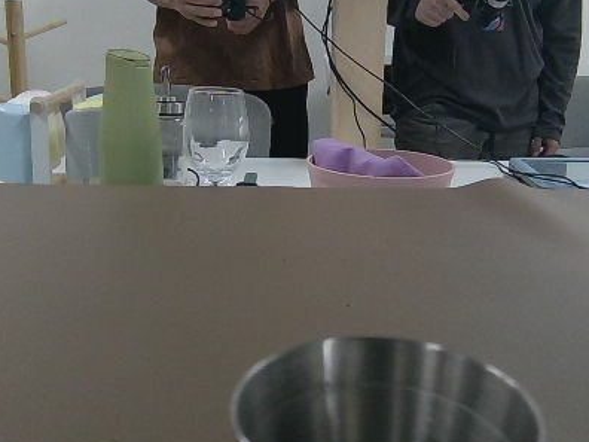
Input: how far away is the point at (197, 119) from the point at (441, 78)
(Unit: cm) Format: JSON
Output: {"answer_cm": 99.7}
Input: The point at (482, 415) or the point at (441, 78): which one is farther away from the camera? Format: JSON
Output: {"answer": "point at (441, 78)"}
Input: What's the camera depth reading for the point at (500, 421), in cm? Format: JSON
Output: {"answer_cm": 11.8}
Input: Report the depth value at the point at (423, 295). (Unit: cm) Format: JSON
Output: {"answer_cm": 45.5}
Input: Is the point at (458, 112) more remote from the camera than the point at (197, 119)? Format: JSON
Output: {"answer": true}
